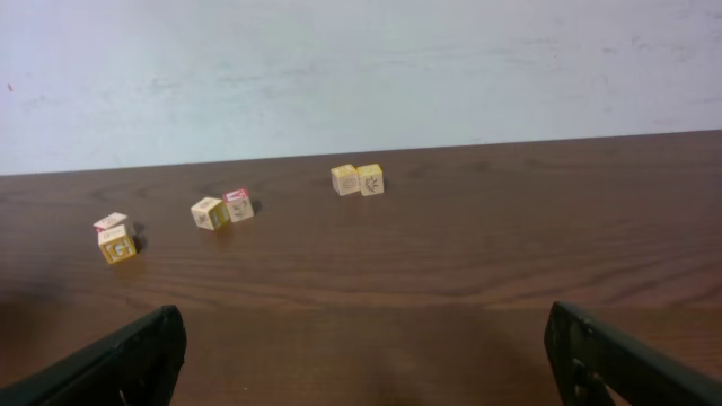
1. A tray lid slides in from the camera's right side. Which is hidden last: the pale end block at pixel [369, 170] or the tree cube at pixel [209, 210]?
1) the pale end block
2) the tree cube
2
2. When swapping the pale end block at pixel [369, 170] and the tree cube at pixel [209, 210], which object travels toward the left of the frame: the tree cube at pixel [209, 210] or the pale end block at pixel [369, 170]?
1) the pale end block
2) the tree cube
1
